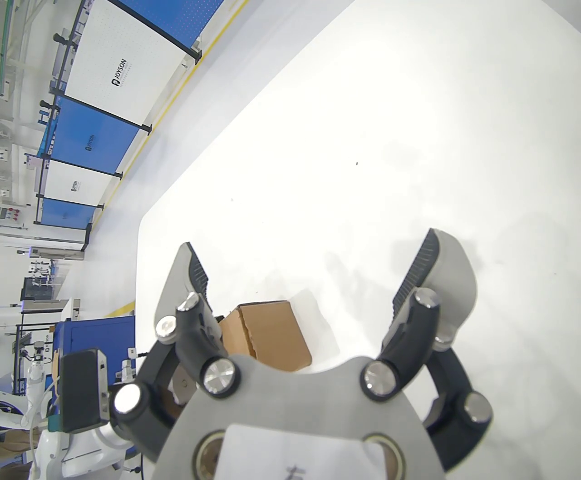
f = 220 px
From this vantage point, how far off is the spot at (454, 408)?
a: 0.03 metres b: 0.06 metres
b: 0.06 metres
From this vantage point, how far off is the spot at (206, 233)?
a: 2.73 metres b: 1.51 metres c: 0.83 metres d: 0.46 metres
d: 0.46 metres
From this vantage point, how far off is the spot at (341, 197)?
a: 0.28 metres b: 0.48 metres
a: 0.28 metres
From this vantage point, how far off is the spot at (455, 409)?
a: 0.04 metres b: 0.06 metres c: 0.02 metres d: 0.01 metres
b: 0.06 metres
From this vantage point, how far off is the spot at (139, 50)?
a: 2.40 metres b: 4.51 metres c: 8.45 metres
a: 2.40 metres
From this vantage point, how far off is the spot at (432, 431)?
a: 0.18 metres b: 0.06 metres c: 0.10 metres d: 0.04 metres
b: 0.06 metres
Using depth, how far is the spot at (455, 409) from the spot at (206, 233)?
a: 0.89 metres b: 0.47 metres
b: 0.47 metres
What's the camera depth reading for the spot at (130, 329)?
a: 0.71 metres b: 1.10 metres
b: 1.10 metres
